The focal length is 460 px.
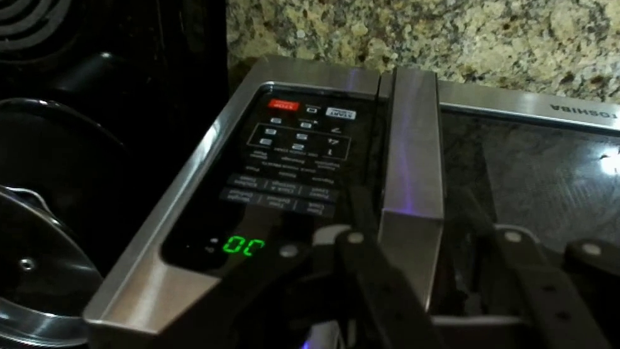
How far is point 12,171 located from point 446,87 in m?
0.334

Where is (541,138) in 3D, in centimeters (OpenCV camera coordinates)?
(16.2, -2.6, 31.7)

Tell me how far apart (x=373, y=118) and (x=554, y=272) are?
216 millimetres

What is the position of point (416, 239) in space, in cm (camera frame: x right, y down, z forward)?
(4.1, 2.5, 17.7)

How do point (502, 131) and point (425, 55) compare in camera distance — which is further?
point (425, 55)

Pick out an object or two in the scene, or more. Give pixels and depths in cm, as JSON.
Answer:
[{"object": "steel door handle", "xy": [415, 153], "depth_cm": 20.7}]

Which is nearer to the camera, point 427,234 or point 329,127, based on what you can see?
point 427,234

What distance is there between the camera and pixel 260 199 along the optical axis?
23.8 cm

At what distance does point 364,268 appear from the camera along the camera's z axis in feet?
0.348

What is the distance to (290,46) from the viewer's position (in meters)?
0.400

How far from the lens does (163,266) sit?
0.199 m

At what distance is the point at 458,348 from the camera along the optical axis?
0.286 feet

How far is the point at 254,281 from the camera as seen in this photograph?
0.349ft

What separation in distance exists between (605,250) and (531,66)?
0.963 feet

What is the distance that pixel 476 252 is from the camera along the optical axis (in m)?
0.136

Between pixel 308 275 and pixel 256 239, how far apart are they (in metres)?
0.100

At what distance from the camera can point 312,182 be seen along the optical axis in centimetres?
25.1

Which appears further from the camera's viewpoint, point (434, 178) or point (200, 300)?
point (434, 178)
